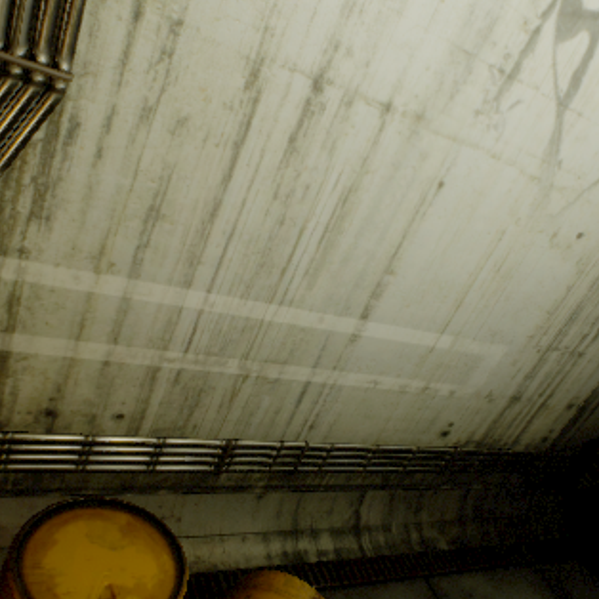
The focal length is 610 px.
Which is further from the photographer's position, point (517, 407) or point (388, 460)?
point (517, 407)

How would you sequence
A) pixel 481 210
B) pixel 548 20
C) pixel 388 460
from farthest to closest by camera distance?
pixel 388 460 → pixel 481 210 → pixel 548 20

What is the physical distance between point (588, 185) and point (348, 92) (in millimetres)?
1997

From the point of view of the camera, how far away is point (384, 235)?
374 centimetres

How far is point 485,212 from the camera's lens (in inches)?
156

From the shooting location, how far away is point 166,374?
12.1ft

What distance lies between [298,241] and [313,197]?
27 centimetres

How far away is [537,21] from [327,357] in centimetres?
226

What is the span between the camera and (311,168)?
3319 millimetres

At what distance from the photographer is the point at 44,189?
286cm

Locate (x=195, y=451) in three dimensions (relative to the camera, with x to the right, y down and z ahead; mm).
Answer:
(-703, 1047, 4080)

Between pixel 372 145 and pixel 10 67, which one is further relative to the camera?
pixel 372 145

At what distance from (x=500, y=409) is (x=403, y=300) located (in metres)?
1.87

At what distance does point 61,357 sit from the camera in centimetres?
335

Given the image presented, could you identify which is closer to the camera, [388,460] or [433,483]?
[388,460]

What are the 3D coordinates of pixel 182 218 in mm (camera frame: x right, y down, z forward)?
(-592, -394, 3189)

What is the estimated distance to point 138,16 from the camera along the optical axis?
2652 mm

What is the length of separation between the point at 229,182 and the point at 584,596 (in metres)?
5.44

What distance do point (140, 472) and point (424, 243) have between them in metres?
2.38

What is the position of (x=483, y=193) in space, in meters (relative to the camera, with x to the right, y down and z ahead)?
(1.15, -0.64, 3.86)

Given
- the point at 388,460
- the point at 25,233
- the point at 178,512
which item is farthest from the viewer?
the point at 388,460

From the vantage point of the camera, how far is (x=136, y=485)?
4090 millimetres

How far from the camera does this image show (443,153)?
359 centimetres
